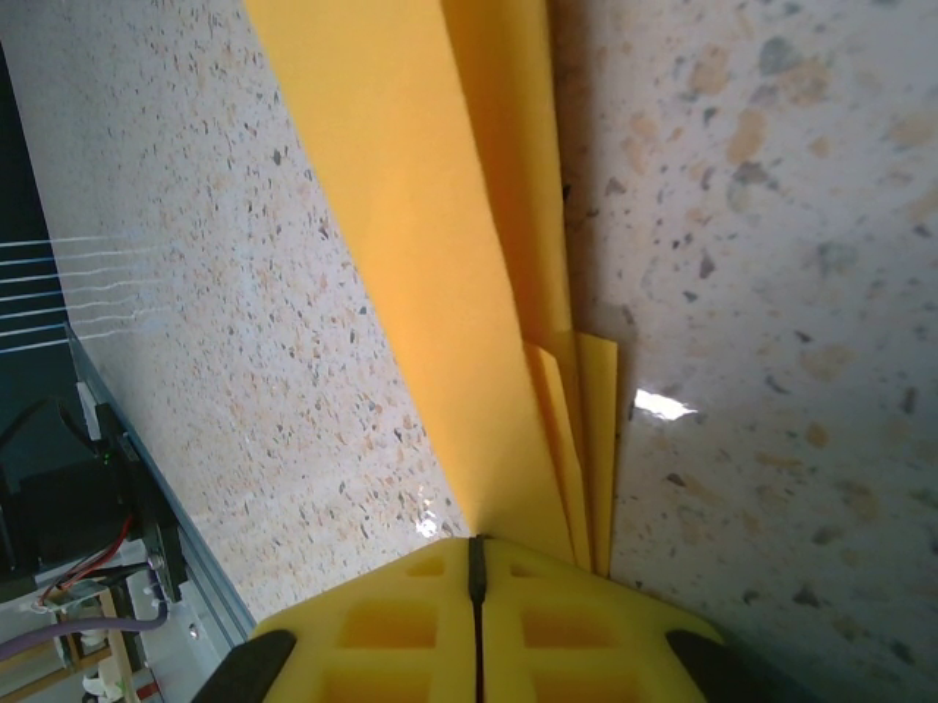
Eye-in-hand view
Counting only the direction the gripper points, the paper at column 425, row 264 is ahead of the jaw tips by 0.8 cm.
